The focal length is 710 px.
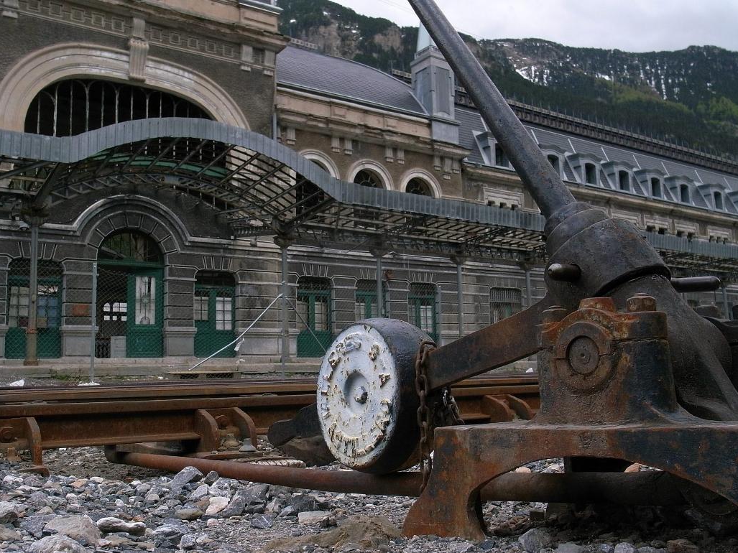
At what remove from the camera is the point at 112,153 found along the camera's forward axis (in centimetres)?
1347

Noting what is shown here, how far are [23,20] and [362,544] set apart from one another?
2002cm

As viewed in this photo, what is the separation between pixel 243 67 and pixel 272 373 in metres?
9.78

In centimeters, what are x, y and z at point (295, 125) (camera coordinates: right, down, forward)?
(-248, -513, 2392)

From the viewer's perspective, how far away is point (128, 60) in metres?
20.2

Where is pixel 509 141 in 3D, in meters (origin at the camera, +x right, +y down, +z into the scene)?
(0.71, -0.68, 3.53)

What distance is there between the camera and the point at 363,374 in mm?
3331

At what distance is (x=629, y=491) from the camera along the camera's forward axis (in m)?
2.88

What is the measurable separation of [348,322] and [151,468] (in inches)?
756

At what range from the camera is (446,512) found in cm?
293

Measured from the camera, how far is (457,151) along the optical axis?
28.4 meters

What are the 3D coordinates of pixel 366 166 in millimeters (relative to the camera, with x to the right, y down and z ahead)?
(-78, -3996, 25705)

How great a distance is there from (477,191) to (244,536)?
2721cm

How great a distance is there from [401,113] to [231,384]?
19.8 meters

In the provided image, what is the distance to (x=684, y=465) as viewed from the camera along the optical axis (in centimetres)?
222

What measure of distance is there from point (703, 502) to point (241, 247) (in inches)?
802

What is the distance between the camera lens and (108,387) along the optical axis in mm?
8487

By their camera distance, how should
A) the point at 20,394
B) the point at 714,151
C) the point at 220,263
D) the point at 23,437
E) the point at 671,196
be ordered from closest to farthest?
the point at 23,437
the point at 20,394
the point at 220,263
the point at 671,196
the point at 714,151

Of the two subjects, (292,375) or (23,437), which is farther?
(292,375)

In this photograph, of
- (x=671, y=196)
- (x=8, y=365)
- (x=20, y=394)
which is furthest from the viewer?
(x=671, y=196)

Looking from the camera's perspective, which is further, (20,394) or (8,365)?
(8,365)

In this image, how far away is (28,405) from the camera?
520cm

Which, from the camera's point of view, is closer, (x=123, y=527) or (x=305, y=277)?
(x=123, y=527)
